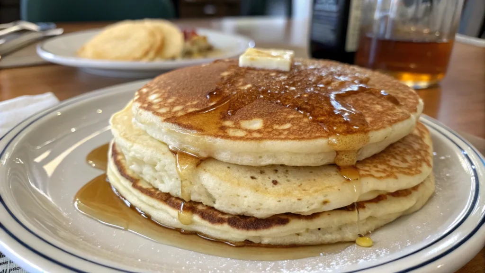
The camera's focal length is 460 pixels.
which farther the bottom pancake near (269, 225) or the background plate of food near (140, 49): The background plate of food.
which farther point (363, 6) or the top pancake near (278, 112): Point (363, 6).
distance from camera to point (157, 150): 216 mm.
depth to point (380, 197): 207 mm.
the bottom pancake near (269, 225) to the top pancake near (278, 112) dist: 53 mm.
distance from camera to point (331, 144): 196 mm.
